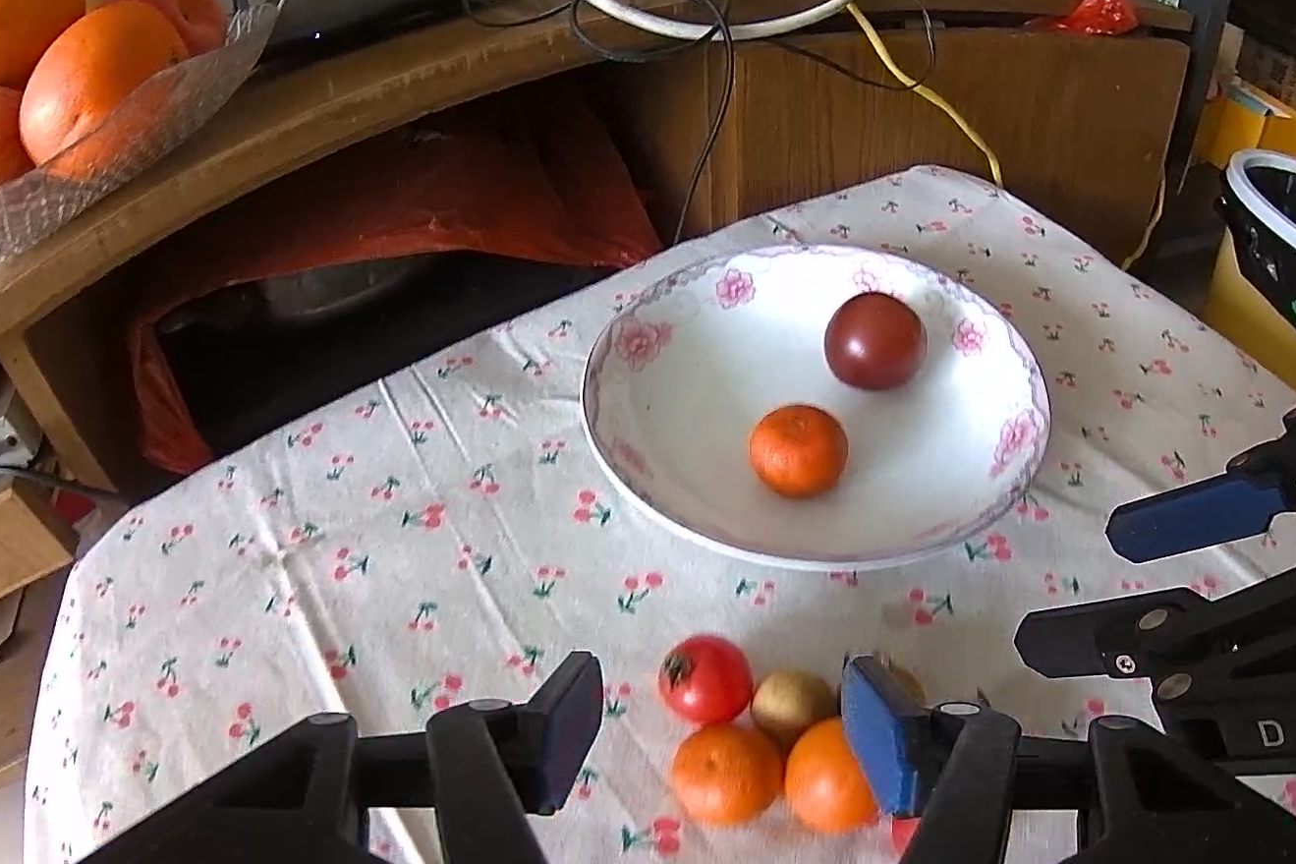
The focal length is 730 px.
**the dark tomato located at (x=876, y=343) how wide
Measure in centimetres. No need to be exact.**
4

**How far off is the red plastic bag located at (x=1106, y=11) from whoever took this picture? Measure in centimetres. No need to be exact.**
36

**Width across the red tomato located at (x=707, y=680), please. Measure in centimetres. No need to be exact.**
3

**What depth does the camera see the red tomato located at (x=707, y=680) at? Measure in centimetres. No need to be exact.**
20

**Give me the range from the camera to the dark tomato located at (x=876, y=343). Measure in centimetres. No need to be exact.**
27

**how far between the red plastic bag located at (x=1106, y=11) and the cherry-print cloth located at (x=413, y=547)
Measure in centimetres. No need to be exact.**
52

